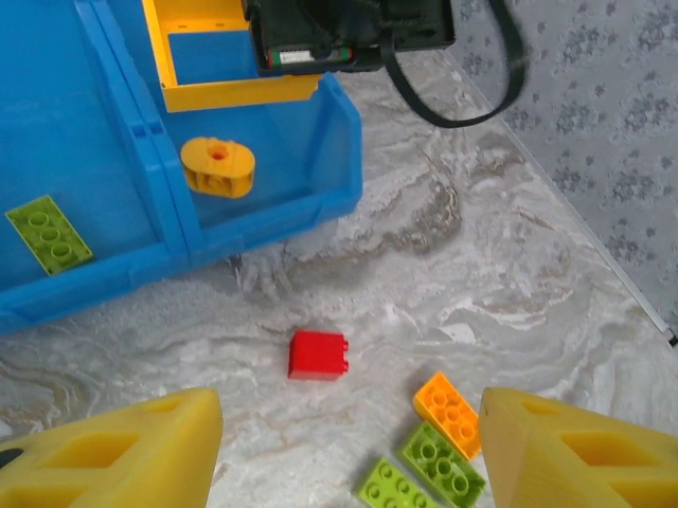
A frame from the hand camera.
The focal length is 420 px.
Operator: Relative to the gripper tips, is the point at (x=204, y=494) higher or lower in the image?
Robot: lower
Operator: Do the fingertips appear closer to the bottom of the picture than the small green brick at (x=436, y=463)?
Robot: no
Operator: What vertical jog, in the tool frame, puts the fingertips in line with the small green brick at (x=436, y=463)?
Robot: 200 millimetres down
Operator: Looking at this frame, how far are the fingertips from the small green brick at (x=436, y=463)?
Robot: 254 millimetres
